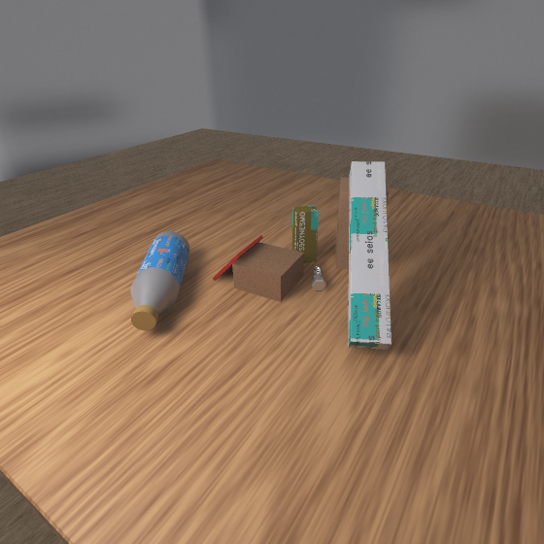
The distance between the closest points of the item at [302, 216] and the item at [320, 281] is 0.04 meters.
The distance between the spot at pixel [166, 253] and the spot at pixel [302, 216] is 0.21 meters.
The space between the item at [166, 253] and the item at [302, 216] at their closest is 0.17 meters.
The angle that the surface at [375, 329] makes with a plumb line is 55°.
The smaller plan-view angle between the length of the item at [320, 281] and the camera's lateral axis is 88°.
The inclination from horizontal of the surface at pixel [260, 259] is 0°.
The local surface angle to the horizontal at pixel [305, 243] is 90°.
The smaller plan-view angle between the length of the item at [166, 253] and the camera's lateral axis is 87°.
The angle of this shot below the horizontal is 32°.
